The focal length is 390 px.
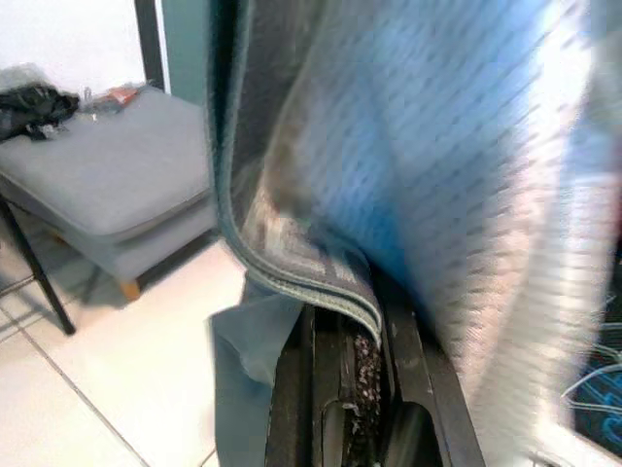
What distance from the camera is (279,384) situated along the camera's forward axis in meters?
0.066

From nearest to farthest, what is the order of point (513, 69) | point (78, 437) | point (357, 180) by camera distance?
point (513, 69) → point (357, 180) → point (78, 437)

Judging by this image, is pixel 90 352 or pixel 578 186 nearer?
pixel 578 186

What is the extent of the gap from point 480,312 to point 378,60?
0.053 meters

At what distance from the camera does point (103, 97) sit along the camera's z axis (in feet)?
3.510

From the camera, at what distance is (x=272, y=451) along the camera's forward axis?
6.3cm

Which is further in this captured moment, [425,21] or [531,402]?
[531,402]

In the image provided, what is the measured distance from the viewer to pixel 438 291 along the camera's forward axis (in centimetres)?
7.9

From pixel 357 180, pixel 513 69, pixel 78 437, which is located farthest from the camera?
pixel 78 437

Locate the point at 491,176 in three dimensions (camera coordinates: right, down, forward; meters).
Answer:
(0.033, -0.010, 0.072)

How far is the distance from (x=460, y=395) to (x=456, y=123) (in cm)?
4.7

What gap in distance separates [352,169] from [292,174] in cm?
1.3

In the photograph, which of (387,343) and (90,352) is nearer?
(387,343)

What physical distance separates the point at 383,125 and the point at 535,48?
2.8cm

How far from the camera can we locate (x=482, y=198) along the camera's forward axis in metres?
0.073

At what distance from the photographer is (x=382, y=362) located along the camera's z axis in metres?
0.069

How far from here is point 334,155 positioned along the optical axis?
86mm

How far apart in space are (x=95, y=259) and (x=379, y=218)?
90.5 centimetres

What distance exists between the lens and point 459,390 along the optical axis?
0.068 meters

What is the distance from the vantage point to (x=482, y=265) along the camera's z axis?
0.076 metres

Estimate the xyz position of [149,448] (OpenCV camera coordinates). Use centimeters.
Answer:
(-31.3, 41.9, 76.6)

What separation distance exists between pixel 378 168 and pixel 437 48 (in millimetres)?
25

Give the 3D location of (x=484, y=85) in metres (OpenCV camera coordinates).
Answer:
(0.029, -0.025, 0.067)
